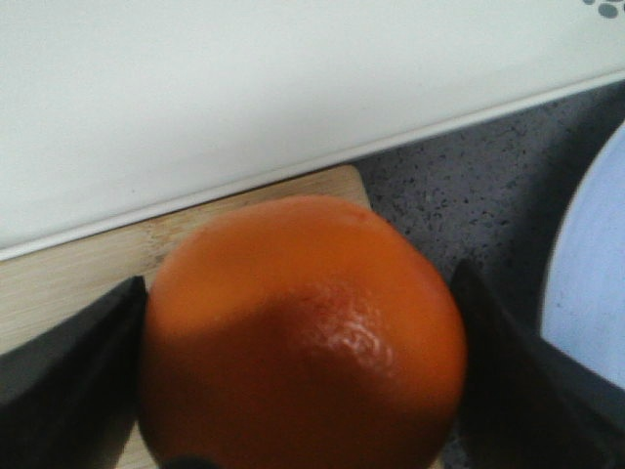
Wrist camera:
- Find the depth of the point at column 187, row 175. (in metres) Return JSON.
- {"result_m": 0.167}
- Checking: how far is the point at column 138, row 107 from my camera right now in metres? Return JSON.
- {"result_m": 0.175}
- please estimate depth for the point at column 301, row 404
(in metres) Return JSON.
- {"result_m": 0.079}
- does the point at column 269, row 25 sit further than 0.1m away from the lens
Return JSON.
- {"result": true}
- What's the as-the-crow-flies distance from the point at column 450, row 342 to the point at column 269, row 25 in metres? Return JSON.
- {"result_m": 0.140}
